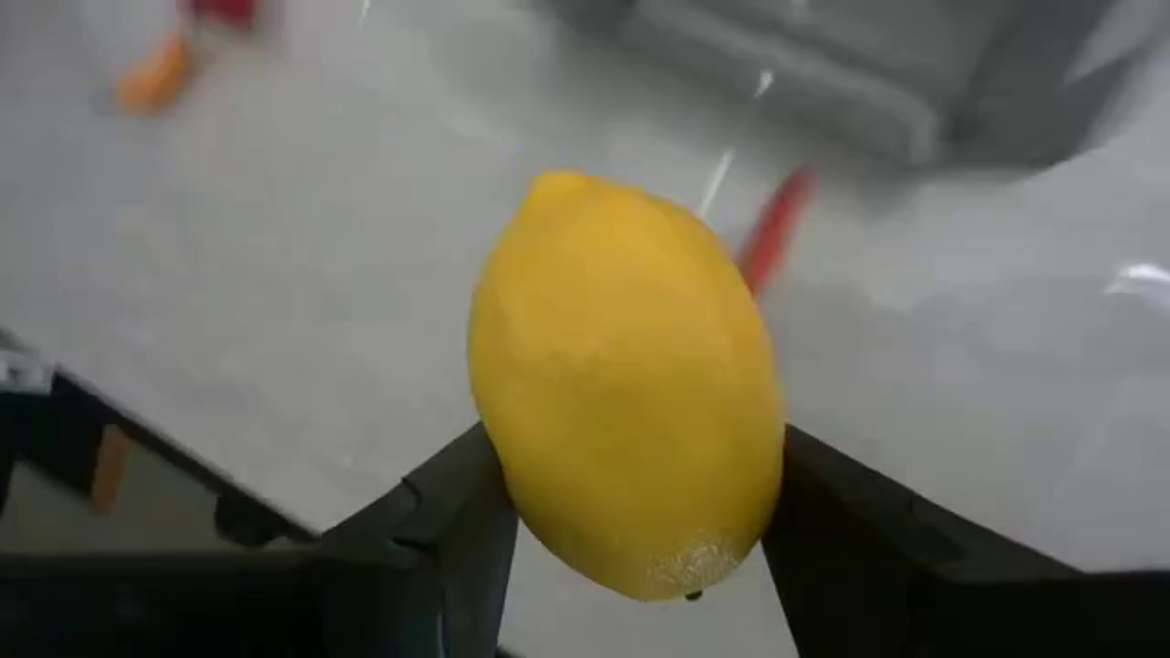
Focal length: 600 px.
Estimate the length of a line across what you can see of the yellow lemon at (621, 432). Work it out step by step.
Physical span ~ 6.3 cm
Edge pixels: (608, 587), (643, 191)
Span in the image = sqrt((643 - 608)**2 + (587 - 191)**2) = 398 px
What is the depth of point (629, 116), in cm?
25.2
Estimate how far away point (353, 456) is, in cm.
30.9
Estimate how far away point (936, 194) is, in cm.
22.7
